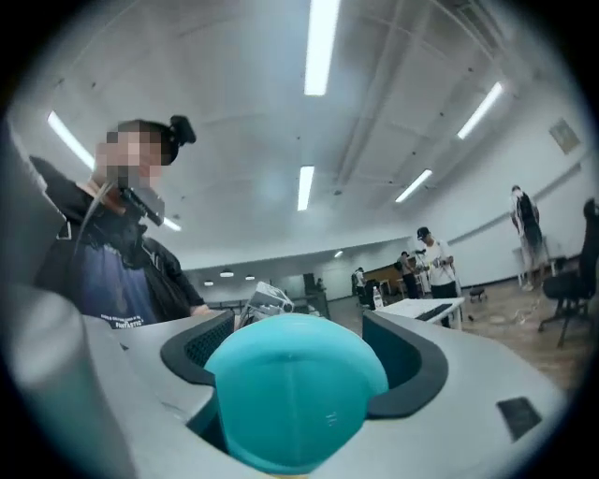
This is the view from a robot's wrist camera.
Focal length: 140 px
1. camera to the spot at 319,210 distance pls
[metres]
4.24 m
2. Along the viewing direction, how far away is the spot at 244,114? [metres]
1.75 m
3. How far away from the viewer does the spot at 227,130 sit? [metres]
1.93 m
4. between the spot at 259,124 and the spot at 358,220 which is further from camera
the spot at 358,220
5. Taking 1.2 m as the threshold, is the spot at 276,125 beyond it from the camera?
yep
